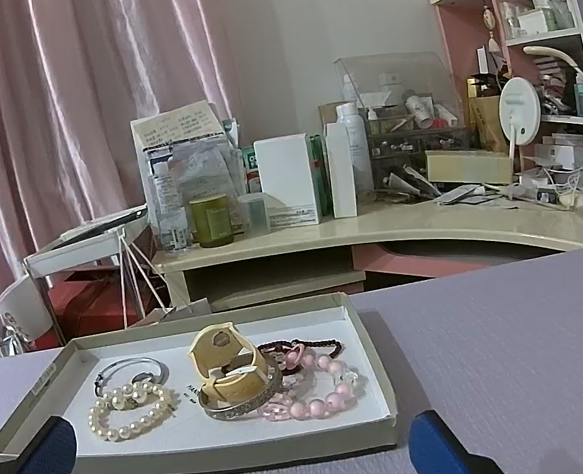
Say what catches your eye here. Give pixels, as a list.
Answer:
- yellow watch (228,364)
- dark bracelet (313,345)

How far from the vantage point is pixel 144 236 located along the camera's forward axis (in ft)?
2.37

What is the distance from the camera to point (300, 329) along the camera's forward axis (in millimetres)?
379

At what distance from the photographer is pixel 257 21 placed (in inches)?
40.09

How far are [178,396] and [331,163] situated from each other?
0.61 metres

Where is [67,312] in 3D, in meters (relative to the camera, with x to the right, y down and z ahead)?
(-0.439, 0.137, 0.692)

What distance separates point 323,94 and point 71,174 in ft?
2.41

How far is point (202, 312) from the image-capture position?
0.71 meters

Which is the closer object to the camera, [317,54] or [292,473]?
[292,473]

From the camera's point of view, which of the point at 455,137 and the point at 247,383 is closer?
the point at 247,383

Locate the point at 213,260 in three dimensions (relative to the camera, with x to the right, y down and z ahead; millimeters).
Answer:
(-140, 42, 712)

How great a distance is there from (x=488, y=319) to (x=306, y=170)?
0.52 meters

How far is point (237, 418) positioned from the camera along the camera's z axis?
0.26 metres

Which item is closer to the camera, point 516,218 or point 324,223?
point 516,218

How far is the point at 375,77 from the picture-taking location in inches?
42.08

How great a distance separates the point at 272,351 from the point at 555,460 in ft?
0.79

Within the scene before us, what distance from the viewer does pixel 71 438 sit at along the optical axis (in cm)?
8.6

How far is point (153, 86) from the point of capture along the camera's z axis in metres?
1.00
